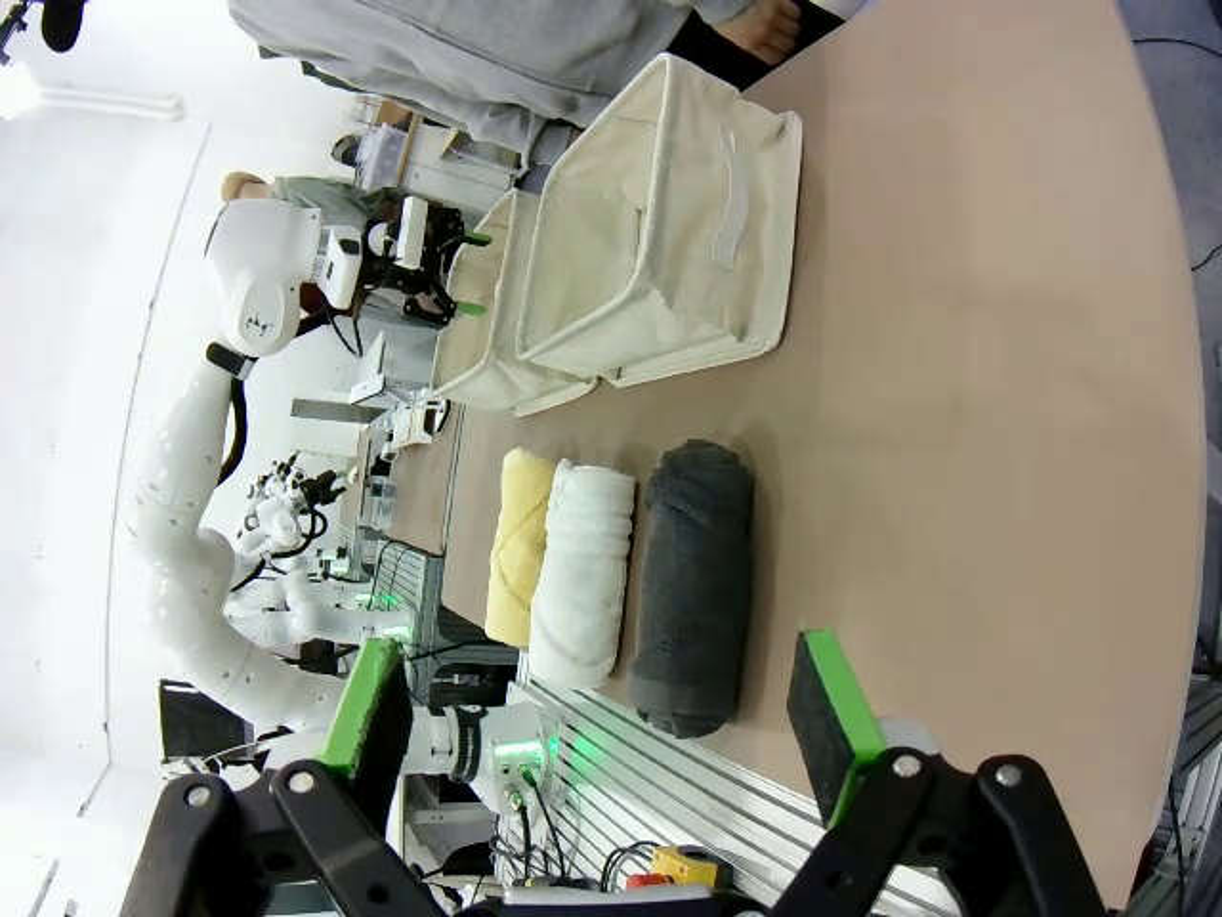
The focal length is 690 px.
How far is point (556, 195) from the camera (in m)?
0.707
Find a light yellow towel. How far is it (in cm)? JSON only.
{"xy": [516, 545], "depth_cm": 77.4}
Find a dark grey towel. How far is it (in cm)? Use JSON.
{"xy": [694, 583], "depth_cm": 46.7}
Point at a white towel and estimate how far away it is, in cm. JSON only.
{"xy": [583, 574], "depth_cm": 62.6}
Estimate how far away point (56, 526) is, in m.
3.789
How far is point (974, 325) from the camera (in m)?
0.357
